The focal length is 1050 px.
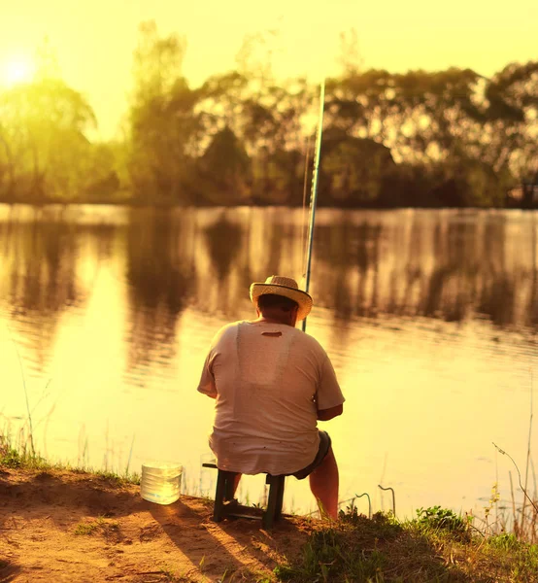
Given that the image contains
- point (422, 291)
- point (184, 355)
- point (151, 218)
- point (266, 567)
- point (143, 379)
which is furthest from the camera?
point (151, 218)

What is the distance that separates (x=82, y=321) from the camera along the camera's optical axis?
17844 mm

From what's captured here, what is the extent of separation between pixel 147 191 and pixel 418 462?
69.6 m

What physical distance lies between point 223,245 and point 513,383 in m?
25.8

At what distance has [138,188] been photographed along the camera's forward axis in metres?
77.4

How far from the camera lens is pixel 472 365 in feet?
47.7

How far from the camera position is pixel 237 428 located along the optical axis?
4586 mm

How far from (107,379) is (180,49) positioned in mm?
67357

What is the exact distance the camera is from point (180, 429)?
9.23 metres

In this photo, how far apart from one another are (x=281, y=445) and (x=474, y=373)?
31.7 feet

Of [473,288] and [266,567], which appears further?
[473,288]

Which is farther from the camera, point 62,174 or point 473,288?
point 62,174

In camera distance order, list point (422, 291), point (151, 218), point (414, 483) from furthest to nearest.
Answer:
point (151, 218), point (422, 291), point (414, 483)

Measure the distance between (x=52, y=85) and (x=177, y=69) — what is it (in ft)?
51.9

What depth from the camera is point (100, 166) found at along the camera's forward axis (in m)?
79.4

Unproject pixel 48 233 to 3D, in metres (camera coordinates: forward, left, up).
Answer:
(40.16, 8.46, 2.21)

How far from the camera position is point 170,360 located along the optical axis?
13586mm

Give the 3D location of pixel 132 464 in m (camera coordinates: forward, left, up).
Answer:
(7.73, 1.01, -1.28)

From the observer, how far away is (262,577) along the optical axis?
13.1ft

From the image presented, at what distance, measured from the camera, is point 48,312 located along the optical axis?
1864cm

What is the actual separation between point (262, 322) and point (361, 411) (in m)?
6.52

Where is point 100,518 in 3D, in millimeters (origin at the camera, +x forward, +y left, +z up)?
(4816, 774, -1042)

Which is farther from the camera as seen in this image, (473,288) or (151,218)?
(151,218)
